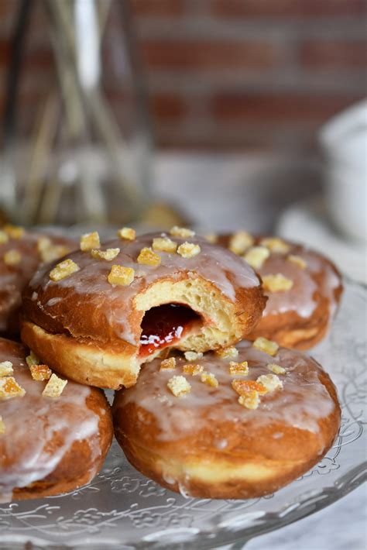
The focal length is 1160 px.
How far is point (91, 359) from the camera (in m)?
0.411
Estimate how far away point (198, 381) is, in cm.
41.0
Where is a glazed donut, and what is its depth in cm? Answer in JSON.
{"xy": [138, 304], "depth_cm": 41.5}
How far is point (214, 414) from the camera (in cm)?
39.4
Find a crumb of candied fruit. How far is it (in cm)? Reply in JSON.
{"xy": [248, 386], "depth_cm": 40.4}
